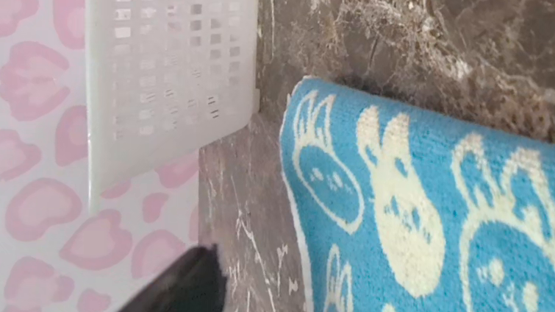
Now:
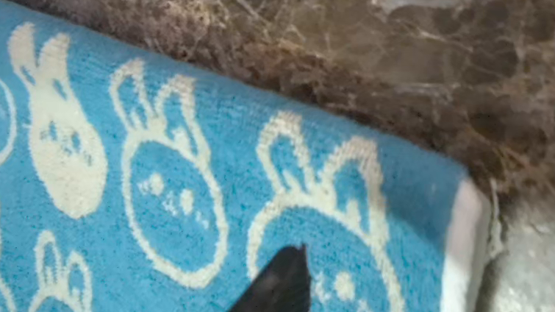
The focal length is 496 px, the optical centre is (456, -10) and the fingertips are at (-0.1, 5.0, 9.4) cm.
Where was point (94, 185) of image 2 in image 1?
[432, 264]
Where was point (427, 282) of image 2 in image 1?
out of view
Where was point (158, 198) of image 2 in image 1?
[498, 289]
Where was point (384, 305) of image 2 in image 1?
out of view
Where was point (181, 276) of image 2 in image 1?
out of view
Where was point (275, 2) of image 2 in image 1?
out of view
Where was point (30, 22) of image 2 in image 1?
[374, 105]
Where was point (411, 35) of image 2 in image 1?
out of view
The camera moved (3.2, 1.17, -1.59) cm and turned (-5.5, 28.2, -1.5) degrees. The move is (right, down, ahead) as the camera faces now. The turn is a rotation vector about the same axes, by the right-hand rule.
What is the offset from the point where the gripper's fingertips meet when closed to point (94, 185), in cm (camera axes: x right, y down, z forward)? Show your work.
Match in image 1: (432, 264)
Lens distortion: small
Without the rotation = (432, 264) rotated by (5.5, -28.2, 1.5) degrees = (159, 238)
Parallax in x = 159 - 94 = 65 px
Pixels from centre = 159 - 456 = -297 px
Depth = (focal length · move right - pixels from centre · move ahead) / parallax = (496 · 3.2 - (-297) · (-1.59)) / 65 = (1587.2 - 472.23) / 65 = 1114.97 / 65 = 17.2 cm
Right of the camera ≈ -12.6 cm
Down from the camera ≈ 6.3 cm
Offset = (right, down, depth) - fingertips = (-12.6, 6.3, 17.2) - (-0.1, 5.0, 9.4) = (-12.5, 1.3, 7.8) cm
Would closing now pinch that exact spot? no
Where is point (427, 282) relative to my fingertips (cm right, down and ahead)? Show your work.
Match in image 1: out of view, so can't triangulate
Depth by eye ≈ 10.9 cm
Right of the camera ≈ -0.6 cm
Down from the camera ≈ 6.0 cm
Offset = (right, down, depth) - fingertips = (-0.6, 6.0, 10.9) - (-0.1, 5.0, 9.4) = (-0.5, 1.0, 1.5) cm
Would closing now pinch that exact spot? maybe
